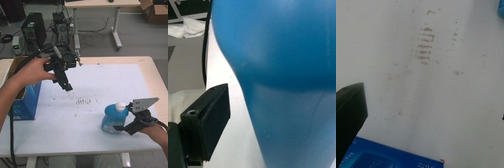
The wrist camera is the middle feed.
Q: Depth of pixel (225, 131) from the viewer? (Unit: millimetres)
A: 196
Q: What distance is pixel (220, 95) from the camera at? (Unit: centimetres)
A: 8.7
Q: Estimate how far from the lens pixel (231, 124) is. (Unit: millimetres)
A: 202
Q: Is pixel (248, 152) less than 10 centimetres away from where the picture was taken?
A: no
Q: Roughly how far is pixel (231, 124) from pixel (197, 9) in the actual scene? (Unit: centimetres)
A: 185.5
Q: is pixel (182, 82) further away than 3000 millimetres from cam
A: no
